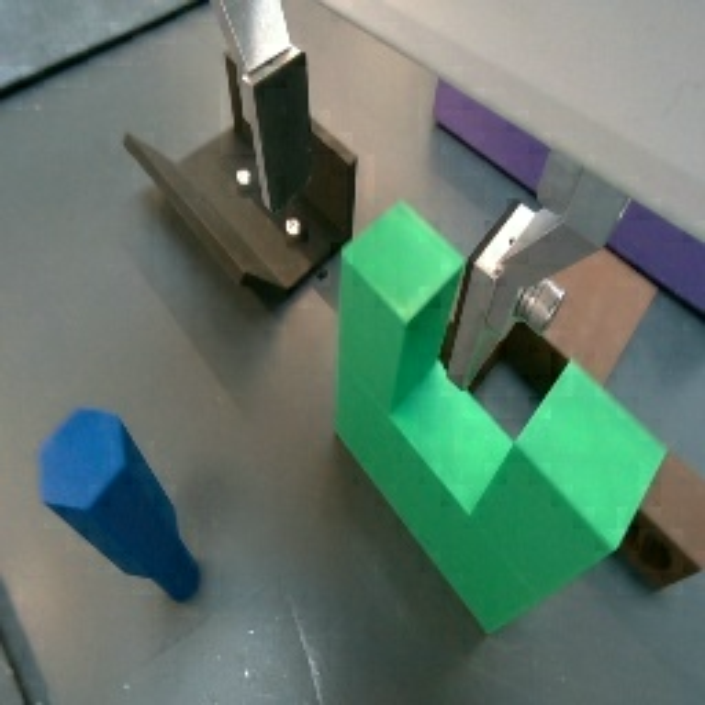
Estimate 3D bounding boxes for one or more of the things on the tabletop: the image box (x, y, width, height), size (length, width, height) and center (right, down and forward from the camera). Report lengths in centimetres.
- blue hexagonal peg: [39, 410, 162, 190], [2.1, 1.9, 10.0], [-7.2, 4.8, 14.9] cm
- green U-shaped block: [336, 204, 330, 427], [9.8, 3.1, 10.0], [3.8, 2.7, 17.0] cm

